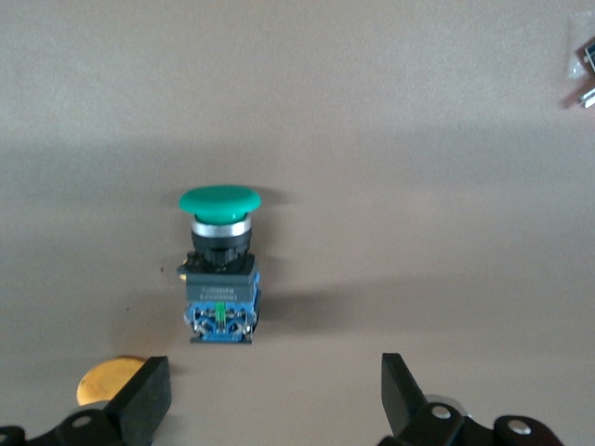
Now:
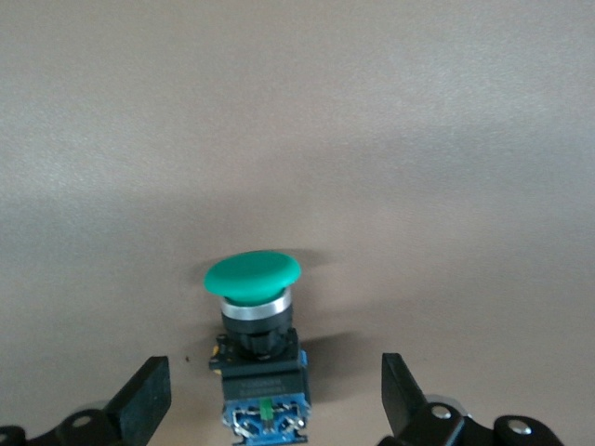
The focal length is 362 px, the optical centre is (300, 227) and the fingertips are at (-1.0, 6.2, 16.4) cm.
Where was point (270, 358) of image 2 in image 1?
[226, 270]
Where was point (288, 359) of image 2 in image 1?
[242, 274]
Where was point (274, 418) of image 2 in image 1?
[226, 321]
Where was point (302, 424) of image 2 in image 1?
[249, 329]
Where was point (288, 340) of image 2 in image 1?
[245, 261]
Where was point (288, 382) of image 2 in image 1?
[240, 292]
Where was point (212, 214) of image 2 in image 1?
[194, 149]
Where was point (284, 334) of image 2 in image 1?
[240, 254]
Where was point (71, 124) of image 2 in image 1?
[77, 53]
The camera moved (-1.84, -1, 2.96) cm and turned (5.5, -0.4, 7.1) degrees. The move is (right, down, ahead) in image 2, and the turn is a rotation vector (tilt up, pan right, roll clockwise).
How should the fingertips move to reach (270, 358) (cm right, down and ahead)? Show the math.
In image 1: (226, 270)
Lens distortion: small
Corrected for the turn = (226, 270) rotated by (-5.5, 0.4, -7.1) degrees = (236, 314)
Parallax in y = 314 - 358 = -44 px
Pixels from centre = 314 - 227 = 87 px
Depth = (focal length × move down - pixels from centre × move ahead) / parallax = (362 × (-1) - 87 × 2.96) / (-44) = (-362 - 257.52) / (-44) = -619.52 / (-44) = 14.1 cm
Right of the camera = (x - centre x) × depth / focal length = (270 - 300) × 14.1 / 362 = -1.2 cm
Down from the camera = (y - centre y) × depth / focal length = (358 - 227) × 14.1 / 362 = 5.1 cm
Offset = (right, down, depth) - fingertips = (-1.2, 5.1, 14.1) - (-1.0, 6.2, 16.4) = (-0.2, -1.1, -2.3) cm
Would the fingertips close on that exact spot? maybe
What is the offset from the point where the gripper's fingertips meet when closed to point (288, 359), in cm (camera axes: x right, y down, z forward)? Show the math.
In image 1: (242, 274)
Lens distortion: small
Corrected for the turn = (242, 274) rotated by (-5.5, 0.4, -7.1) degrees = (252, 317)
Parallax in y = 317 - 359 = -42 px
Pixels from centre = 317 - 227 = 90 px
Depth = (focal length × move down - pixels from centre × move ahead) / parallax = (362 × (-1) - 90 × 2.96) / (-42) = (-362 - 266.4) / (-42) = -628.4 / (-42) = 15.0 cm
Right of the camera = (x - centre x) × depth / focal length = (288 - 300) × 15.0 / 362 = -0.5 cm
Down from the camera = (y - centre y) × depth / focal length = (359 - 227) × 15.0 / 362 = 5.5 cm
Offset = (right, down, depth) - fingertips = (-0.5, 5.5, 15.0) - (-1.0, 6.2, 16.4) = (0.5, -0.7, -1.4) cm
Would the fingertips close on that exact spot? yes
